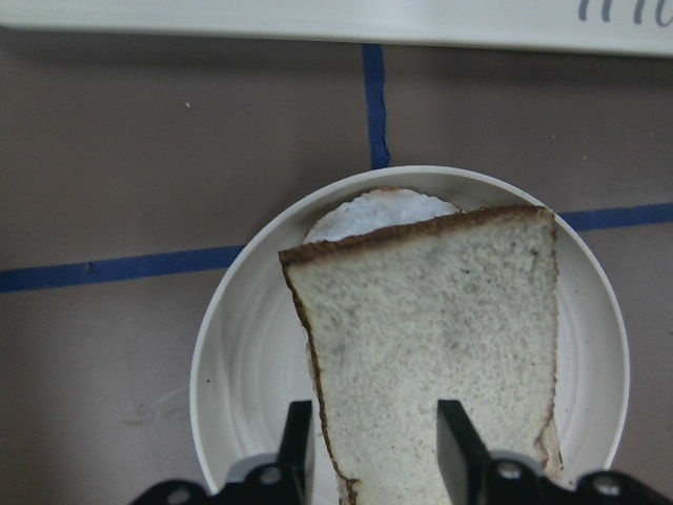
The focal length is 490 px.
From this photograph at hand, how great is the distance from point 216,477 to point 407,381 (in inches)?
3.63

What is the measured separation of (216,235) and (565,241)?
0.522 feet

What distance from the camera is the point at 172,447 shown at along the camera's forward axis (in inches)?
9.16

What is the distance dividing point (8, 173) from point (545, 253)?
23.1 cm

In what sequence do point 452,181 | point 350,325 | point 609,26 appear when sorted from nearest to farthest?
point 350,325, point 452,181, point 609,26

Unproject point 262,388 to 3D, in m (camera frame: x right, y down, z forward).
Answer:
(-0.035, 0.063, 0.227)

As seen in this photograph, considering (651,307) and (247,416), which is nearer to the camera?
(247,416)

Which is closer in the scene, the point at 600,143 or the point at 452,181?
the point at 452,181

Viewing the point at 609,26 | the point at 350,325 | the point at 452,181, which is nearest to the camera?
the point at 350,325

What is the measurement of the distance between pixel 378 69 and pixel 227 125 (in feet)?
0.25

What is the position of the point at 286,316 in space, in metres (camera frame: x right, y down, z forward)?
(-0.024, 0.029, 0.226)

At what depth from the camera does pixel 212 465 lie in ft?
0.69

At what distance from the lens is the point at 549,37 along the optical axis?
23.5 centimetres

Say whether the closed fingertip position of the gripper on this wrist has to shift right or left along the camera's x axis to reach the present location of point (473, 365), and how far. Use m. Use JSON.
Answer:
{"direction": "right", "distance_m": 0.043}

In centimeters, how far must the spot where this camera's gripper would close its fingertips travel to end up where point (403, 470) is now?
6.1

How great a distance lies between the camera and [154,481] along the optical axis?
0.764 ft

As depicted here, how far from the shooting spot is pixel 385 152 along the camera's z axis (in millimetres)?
233

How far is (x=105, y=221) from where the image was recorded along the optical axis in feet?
0.73

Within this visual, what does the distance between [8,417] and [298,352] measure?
5.35 inches

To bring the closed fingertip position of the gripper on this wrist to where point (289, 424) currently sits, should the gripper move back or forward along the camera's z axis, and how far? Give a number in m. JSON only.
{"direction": "back", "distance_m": 0.020}

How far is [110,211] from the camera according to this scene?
0.22m

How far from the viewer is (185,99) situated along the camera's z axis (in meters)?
0.22

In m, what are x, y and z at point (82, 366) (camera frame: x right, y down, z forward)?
(-0.118, 0.053, 0.225)

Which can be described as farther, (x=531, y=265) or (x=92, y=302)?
(x=92, y=302)

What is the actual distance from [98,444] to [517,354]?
195mm

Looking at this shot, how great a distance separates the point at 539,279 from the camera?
0.20 metres

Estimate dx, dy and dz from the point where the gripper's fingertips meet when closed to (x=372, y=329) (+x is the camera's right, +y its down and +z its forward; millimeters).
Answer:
(1, -28, 29)
